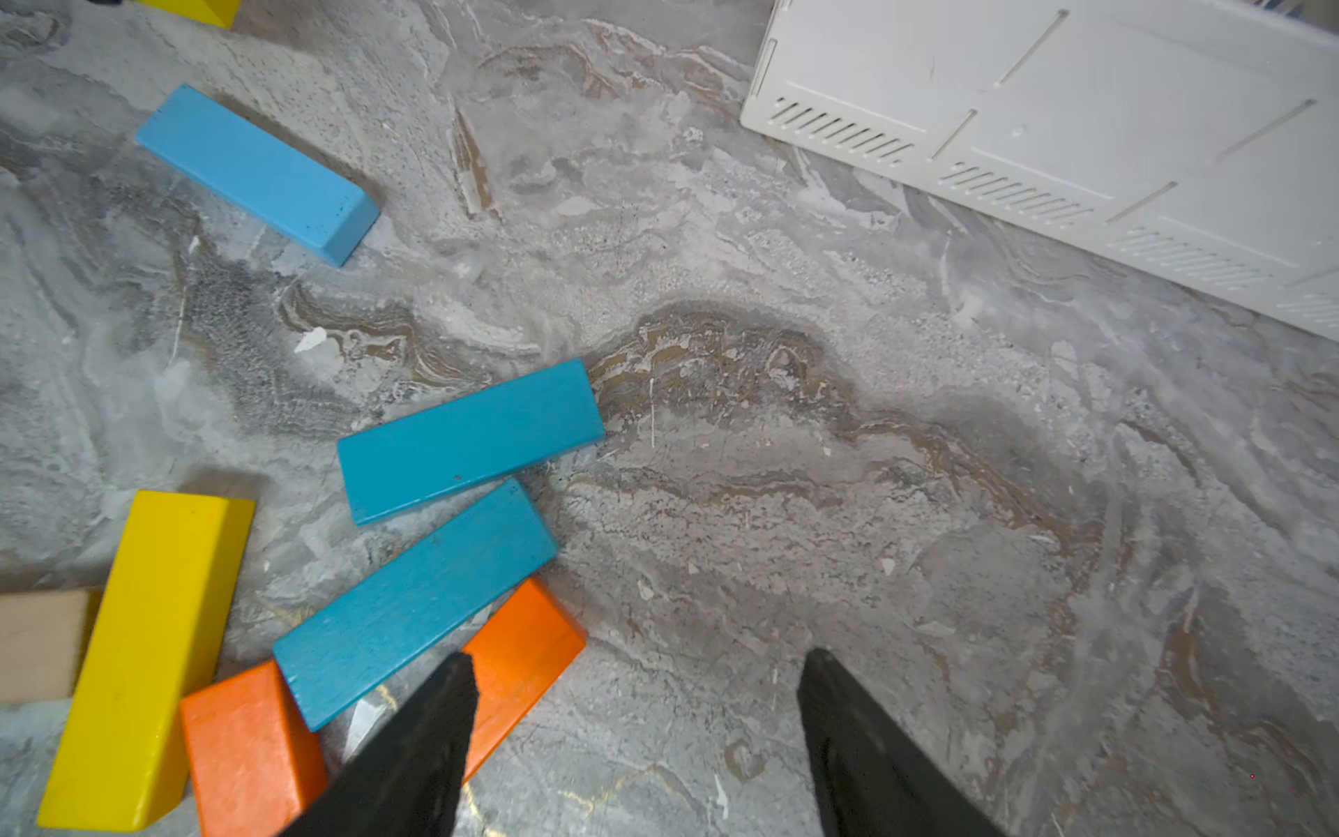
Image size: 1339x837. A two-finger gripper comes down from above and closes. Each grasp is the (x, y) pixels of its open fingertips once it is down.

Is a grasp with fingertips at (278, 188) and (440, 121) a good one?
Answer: No

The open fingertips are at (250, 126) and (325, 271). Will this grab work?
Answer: No

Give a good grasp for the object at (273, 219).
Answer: [[225, 237], [307, 137]]

